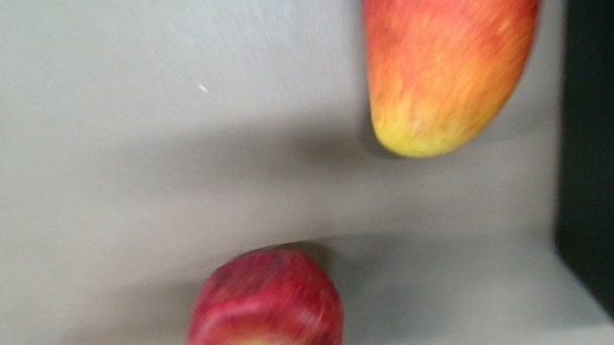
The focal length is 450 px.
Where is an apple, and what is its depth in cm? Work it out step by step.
Pixel: (264, 340)
Opposite edges: (187, 342), (343, 342)
Apparent size = 343 − 187 = 156 px
Real size ≈ 6.3 cm
Depth = focal length × real size ÷ apparent size = 450 × 6.3 ÷ 156 = 18.2 cm
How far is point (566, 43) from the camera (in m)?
0.20
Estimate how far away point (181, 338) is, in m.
0.24
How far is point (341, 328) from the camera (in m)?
0.19
